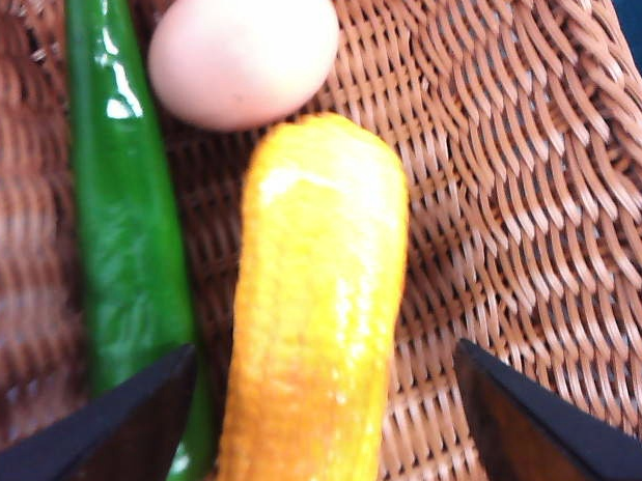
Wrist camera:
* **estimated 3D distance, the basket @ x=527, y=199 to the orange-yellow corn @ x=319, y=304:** 8.4 cm
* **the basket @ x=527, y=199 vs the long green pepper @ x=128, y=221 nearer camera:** the long green pepper
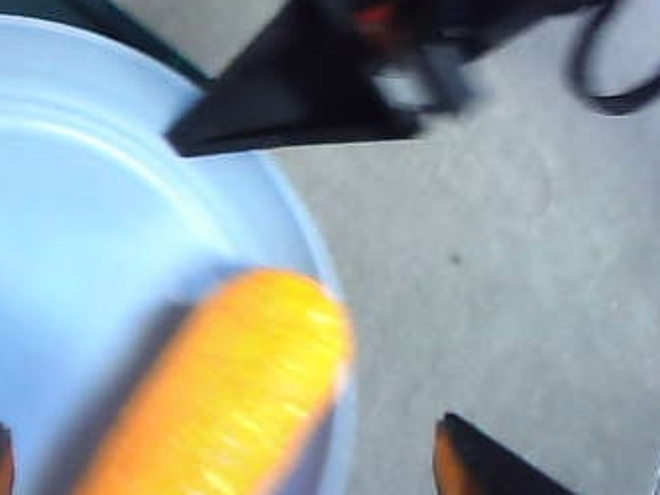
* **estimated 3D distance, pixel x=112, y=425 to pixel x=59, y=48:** 13.3 cm
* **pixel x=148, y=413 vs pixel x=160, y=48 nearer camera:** pixel x=148, y=413
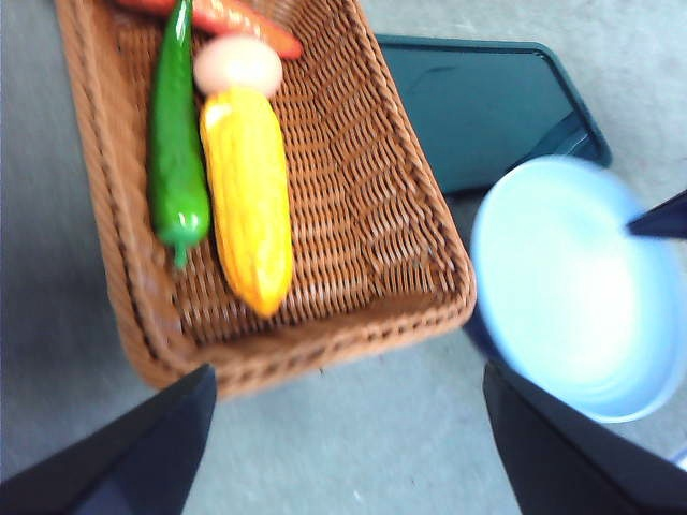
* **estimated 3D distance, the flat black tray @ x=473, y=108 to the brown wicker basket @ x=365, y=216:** 19.9 cm
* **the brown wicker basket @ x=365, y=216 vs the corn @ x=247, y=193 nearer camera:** the corn
